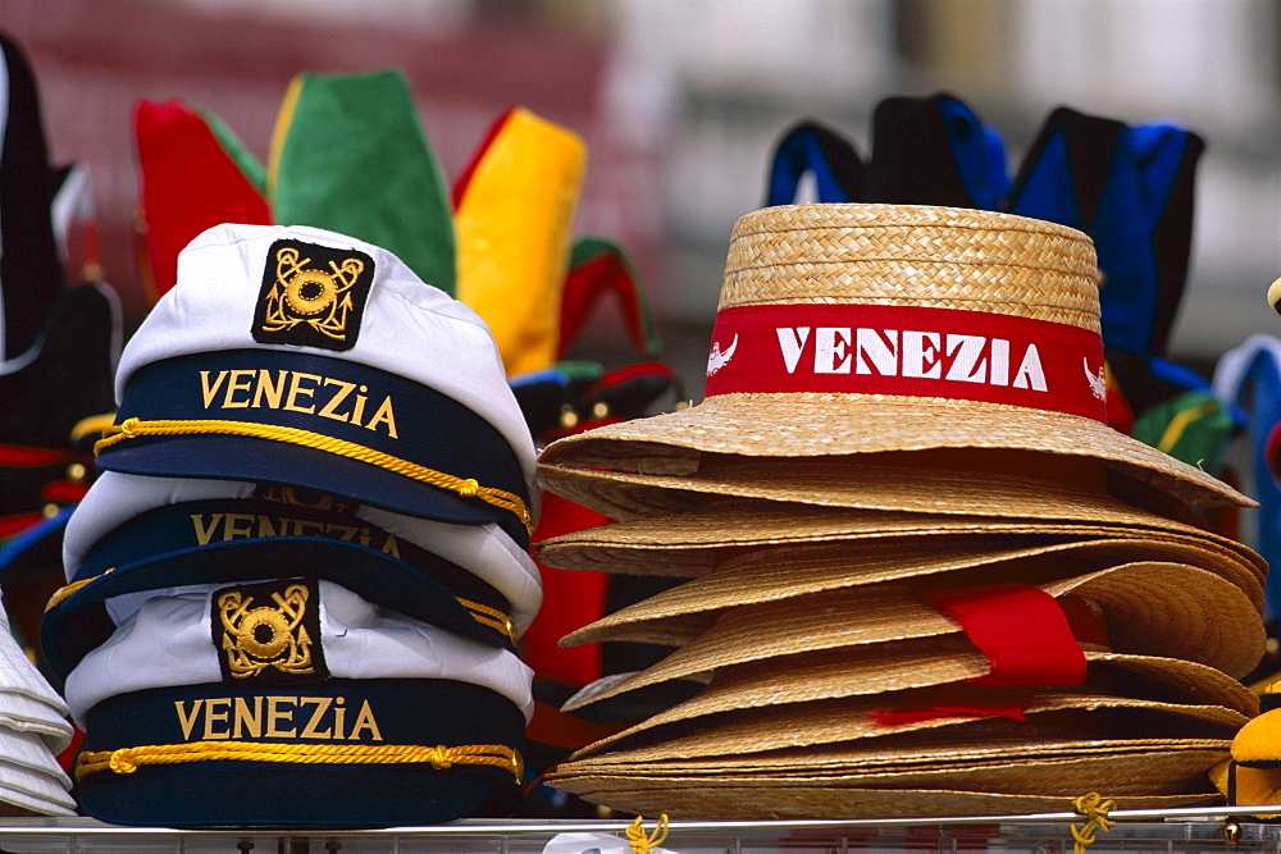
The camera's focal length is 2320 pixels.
The estimated width of the red ribbon @ (910, 357) is 41 mm.
Tip to tip, the straw hat @ (823, 524) measures about 325 mm.
A straight line from the straw hat @ (823, 524) to the blue fabric hat @ (264, 556) would be 247 mm long.
In camera coordinates, the straw hat crown has a depth of 1081 mm.
